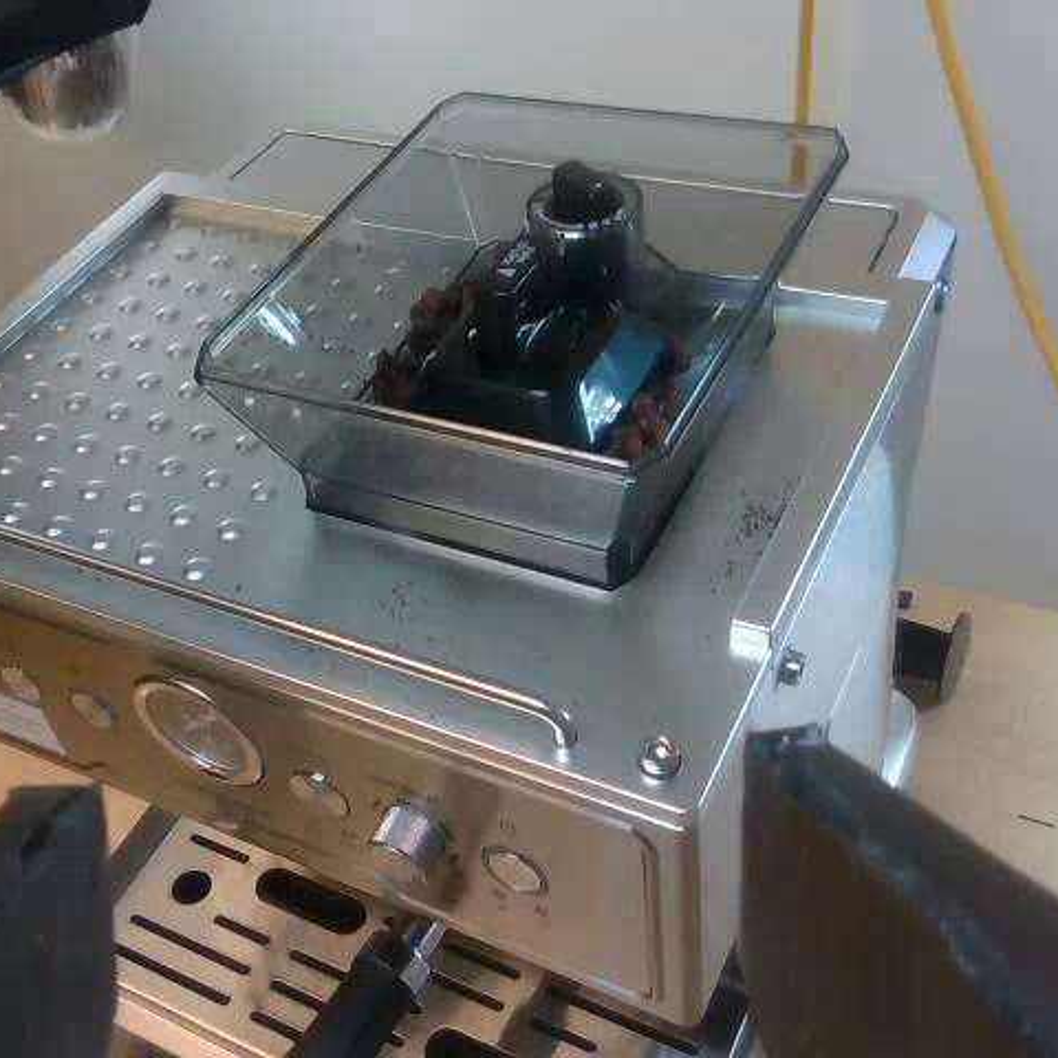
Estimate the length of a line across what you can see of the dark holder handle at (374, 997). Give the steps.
Physical size ~ 2.5 cm
Endpoints: (343, 976), (403, 1018)
Size in pixels = sqrt((403 - 343)**2 + (1018 - 976)**2) = 73 px
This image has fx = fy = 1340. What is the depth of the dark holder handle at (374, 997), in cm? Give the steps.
Depth = focal length * physical size / size in pixels = 1340 * 2.5 / 73 = 45.9 cm
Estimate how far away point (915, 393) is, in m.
0.44
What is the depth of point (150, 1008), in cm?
59.5
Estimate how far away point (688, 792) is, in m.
0.31
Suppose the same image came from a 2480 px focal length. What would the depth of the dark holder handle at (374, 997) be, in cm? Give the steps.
Depth = focal length * physical size / size in pixels = 2480 * 2.5 / 73 = 84.9 cm
